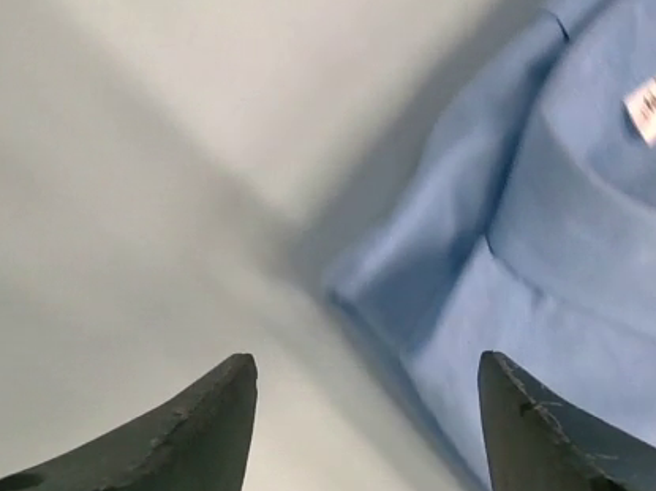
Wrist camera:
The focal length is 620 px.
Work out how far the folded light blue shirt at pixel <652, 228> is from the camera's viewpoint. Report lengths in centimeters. Approx. 20.4 cm
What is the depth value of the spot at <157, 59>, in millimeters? Approx. 179 mm
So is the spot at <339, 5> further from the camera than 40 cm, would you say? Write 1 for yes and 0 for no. 0
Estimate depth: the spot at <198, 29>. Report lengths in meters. Approx. 0.182 m
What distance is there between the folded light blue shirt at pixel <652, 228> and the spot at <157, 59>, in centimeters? Approx. 16.3 cm
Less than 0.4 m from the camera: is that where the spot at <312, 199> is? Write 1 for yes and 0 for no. 1
